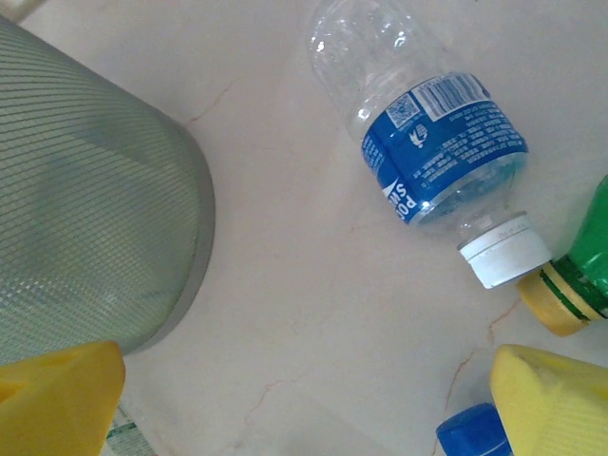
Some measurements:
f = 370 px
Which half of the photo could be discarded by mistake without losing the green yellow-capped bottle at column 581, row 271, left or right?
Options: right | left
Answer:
left
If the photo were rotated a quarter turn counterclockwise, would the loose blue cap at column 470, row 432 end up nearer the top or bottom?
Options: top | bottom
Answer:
top
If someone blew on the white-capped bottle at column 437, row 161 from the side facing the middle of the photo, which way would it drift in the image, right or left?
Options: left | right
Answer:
right
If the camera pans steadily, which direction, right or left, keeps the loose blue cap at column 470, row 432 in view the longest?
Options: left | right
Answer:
right
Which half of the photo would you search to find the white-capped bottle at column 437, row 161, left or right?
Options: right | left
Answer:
right
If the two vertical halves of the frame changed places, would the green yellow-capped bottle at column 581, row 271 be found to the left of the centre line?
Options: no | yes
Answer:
yes
